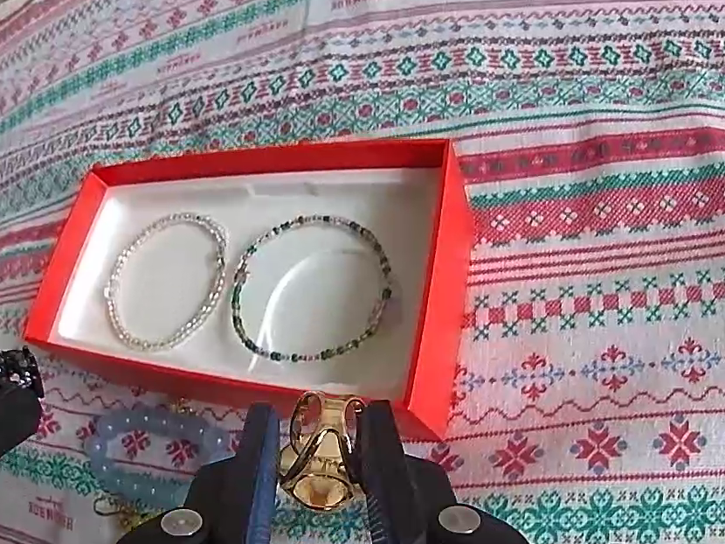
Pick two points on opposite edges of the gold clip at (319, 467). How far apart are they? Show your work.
Physical size ≈ 2.8 cm
Edges: (319, 511), (321, 393)
Apparent size = √((321 - 319)² + (511 - 393)²) = 118 px
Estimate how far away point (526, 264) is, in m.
0.21
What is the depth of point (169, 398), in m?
0.24
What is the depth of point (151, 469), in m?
0.23
